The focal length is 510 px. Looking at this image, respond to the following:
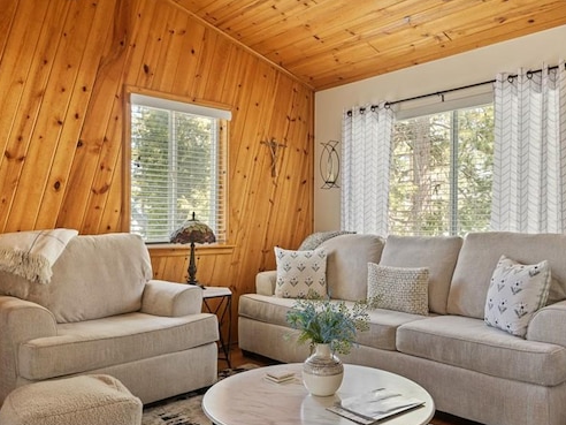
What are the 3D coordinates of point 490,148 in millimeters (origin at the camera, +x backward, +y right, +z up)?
(-3822, 1578, 490)

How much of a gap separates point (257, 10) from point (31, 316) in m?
2.76

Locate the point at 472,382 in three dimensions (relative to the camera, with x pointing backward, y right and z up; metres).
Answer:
(-2.60, 0.98, -0.88)

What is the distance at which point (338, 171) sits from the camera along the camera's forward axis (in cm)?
496

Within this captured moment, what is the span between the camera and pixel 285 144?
4999 mm

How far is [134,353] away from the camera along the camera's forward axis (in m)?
2.90

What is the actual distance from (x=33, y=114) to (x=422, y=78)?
2.97 meters

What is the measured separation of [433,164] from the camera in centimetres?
419

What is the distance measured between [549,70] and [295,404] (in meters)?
2.91

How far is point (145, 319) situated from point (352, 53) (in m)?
2.75

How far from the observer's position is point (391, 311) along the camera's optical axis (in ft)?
11.1

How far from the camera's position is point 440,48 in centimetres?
399

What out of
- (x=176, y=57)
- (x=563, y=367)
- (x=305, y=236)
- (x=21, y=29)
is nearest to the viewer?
(x=563, y=367)

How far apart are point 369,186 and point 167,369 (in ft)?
7.89

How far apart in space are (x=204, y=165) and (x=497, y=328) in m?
2.74

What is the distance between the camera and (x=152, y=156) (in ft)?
13.7

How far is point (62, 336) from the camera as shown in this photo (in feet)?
8.86

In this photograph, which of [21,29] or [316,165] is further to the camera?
[316,165]

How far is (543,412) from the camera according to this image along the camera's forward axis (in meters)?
2.33

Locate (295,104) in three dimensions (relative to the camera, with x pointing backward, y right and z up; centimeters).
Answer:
(-508, 12, 107)

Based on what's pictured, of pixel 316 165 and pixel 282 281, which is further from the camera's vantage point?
pixel 316 165

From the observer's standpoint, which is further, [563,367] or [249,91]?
[249,91]

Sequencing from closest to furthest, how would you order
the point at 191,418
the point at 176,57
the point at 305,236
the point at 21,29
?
the point at 191,418 → the point at 21,29 → the point at 176,57 → the point at 305,236
